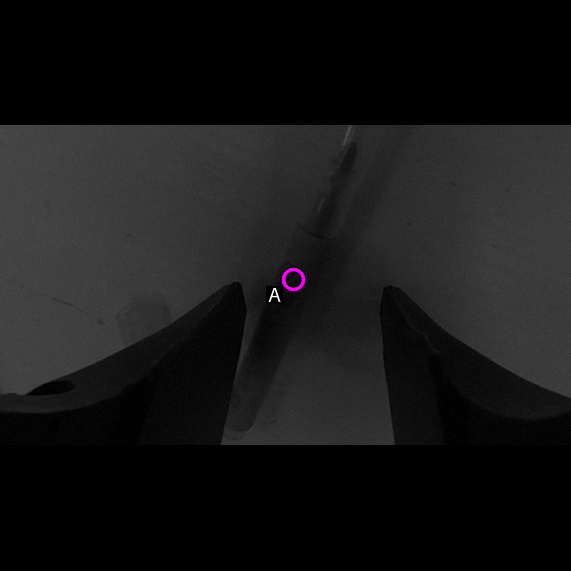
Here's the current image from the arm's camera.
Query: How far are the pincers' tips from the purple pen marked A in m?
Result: 0.007 m
